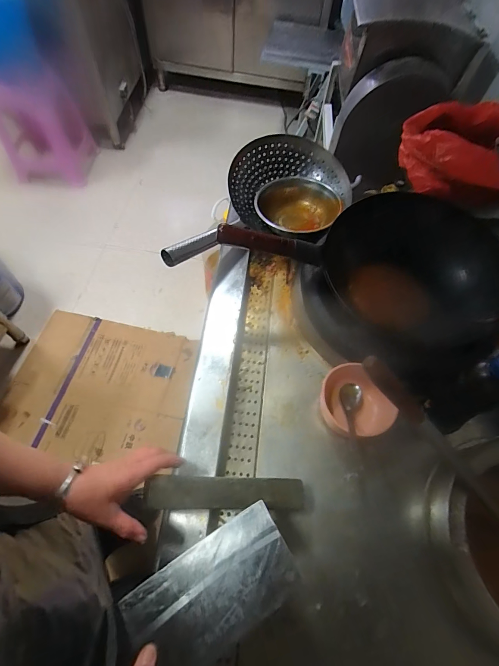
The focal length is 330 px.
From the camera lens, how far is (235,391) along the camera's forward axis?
604 millimetres

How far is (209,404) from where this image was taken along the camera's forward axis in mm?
566

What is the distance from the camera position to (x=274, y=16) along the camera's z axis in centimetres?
187.8

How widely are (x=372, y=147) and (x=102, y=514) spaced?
4.988 ft

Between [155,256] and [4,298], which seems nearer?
[4,298]

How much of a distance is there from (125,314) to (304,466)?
1.277m

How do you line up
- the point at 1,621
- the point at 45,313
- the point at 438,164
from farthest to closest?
the point at 45,313, the point at 438,164, the point at 1,621

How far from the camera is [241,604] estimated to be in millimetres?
366

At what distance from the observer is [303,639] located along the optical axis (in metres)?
0.445

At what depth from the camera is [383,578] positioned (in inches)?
18.77

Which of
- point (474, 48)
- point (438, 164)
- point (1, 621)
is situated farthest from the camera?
point (474, 48)

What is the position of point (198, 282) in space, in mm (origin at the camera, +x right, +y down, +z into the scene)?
(-252, -247, 1593)

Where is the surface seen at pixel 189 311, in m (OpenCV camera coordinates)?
(-0.292, -0.103, 1.583)

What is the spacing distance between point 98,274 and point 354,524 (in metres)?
1.561

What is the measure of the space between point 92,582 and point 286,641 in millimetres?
296

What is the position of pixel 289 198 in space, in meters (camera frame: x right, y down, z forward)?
(0.101, -0.337, 0.817)

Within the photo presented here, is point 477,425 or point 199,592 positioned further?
point 477,425

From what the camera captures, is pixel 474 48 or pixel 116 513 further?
pixel 474 48

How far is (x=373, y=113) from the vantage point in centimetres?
120.4

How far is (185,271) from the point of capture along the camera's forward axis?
160.1cm

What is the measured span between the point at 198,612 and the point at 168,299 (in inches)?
53.11

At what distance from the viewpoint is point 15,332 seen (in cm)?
129.7

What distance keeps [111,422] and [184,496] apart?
0.904 meters
